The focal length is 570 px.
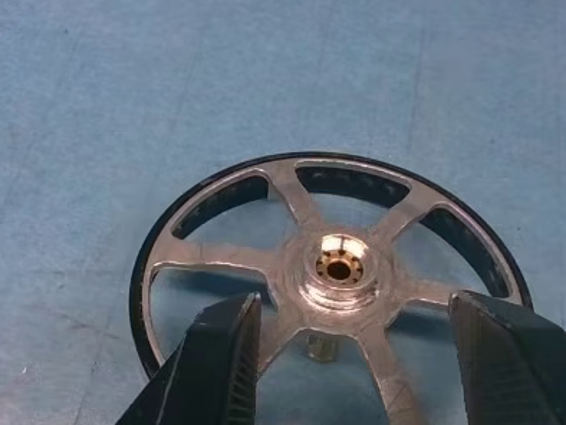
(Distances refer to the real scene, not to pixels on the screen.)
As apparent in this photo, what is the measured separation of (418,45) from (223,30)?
7.0 centimetres

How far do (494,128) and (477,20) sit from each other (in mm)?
51

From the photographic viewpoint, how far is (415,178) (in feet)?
0.501

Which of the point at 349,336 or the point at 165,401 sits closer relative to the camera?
the point at 165,401

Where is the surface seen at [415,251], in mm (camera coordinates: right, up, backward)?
(38, -11, -163)

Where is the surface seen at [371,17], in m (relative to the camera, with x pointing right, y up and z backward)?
(0.033, 0.071, -0.212)

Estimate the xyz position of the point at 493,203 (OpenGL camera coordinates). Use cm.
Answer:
(6.4, 0.3, -17.3)

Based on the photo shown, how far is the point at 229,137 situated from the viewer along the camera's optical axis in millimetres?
180

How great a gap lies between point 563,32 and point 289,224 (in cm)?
13.7

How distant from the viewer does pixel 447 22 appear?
21.3 cm

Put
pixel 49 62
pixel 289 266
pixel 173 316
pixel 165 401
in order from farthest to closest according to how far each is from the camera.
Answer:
pixel 49 62, pixel 173 316, pixel 289 266, pixel 165 401

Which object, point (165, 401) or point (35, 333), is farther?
point (35, 333)

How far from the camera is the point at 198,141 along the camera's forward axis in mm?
178

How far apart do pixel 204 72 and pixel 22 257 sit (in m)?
0.084

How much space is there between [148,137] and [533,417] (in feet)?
0.456

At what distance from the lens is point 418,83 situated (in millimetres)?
197

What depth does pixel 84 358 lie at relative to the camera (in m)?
0.139

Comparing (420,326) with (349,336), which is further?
(420,326)

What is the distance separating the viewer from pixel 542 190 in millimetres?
177

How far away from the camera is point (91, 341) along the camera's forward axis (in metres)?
0.142

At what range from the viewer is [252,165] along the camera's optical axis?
0.502 ft

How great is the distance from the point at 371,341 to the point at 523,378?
0.052m

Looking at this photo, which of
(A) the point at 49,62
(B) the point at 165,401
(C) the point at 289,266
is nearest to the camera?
(B) the point at 165,401
